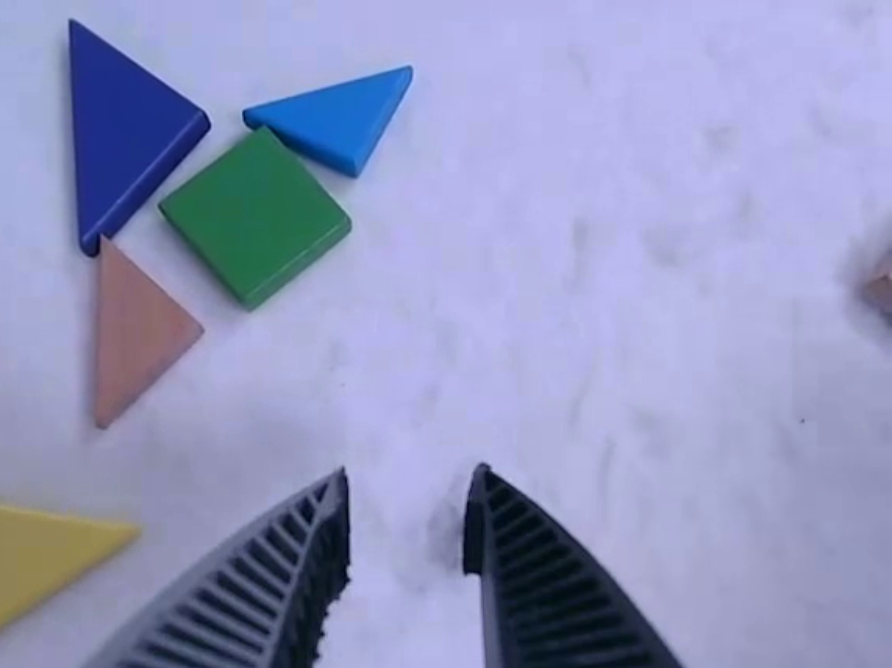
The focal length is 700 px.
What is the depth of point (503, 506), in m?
0.121
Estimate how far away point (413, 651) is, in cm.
16.8
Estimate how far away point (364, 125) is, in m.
0.191
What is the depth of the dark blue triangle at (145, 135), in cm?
18.3
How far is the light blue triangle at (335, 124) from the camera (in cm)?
20.0
